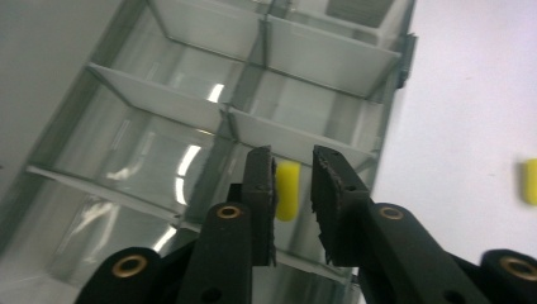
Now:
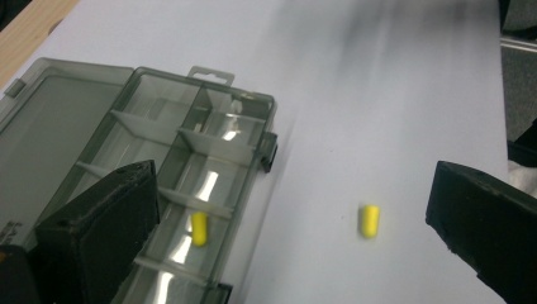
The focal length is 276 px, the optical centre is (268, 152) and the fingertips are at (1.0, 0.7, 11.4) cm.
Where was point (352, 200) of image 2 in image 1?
[505, 152]
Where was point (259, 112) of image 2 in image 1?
[371, 10]
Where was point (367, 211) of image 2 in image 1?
[532, 169]
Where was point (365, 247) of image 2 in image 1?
[528, 217]
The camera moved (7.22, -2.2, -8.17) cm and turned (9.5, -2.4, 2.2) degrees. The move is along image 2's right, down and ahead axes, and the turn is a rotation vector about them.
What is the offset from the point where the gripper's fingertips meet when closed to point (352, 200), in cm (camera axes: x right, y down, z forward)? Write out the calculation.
Match in image 1: (505, 152)
Lens distortion: small
Without the rotation = (505, 152) rotated by (-9.5, 2.4, -2.2) degrees = (529, 189)
Disparity in x = 529 - 352 = 177 px
Pixels from centre = 529 - 268 = 261 px
Depth = (focal length · move right - pixels from centre · move ahead) / disparity = (276 · 7.22 - 261 · (-8.17)) / 177 = (1992.72 - (-2132.37)) / 177 = 4125.09 / 177 = 23.3 cm
Right of the camera = (x - centre x) · depth / focal length = (352 - 268) · 23.3 / 276 = 7.1 cm
Down from the camera = (y - centre y) · depth / focal length = (200 - 152) · 23.3 / 276 = 4.1 cm
Offset = (right, down, depth) - fingertips = (7.1, 4.1, 23.3) - (1.0, 0.7, 11.4) = (6.1, 3.4, 11.9) cm
Between the fingers? no
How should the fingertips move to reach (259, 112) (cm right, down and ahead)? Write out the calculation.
Match in image 1: (371, 10)
Lens distortion: small
Without the rotation = (371, 10) rotated by (-9.5, 2.4, -2.2) degrees = (372, 58)
Disparity in x = 372 - 259 = 113 px
Pixels from centre = 372 - 268 = 104 px
Depth = (focal length · move right - pixels from centre · move ahead) / disparity = (276 · 7.22 - 104 · (-8.17)) / 113 = (1992.72 - (-849.68)) / 113 = 2842.4 / 113 = 25.2 cm
Right of the camera = (x - centre x) · depth / focal length = (259 - 268) · 25.2 / 276 = -0.8 cm
Down from the camera = (y - centre y) · depth / focal length = (112 - 152) · 25.2 / 276 = -3.7 cm
Offset = (right, down, depth) - fingertips = (-0.8, -3.7, 25.2) - (1.0, 0.7, 11.4) = (-1.8, -4.4, 13.8) cm
Between the fingers? no
